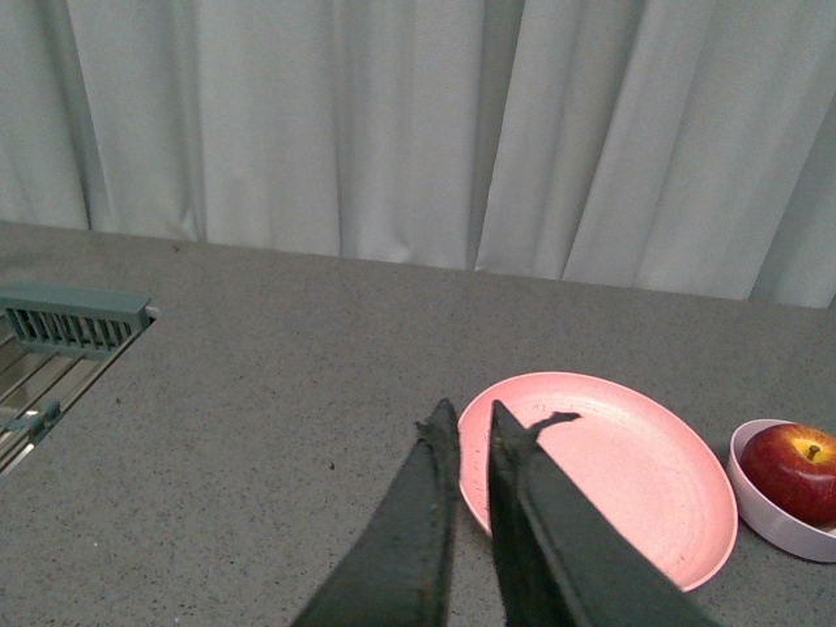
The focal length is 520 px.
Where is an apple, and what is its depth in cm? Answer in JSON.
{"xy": [788, 460], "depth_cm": 39.6}
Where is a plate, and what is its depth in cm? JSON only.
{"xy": [648, 473], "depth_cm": 45.4}
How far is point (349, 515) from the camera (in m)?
0.410
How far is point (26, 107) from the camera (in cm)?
70.5
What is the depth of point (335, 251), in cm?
77.5
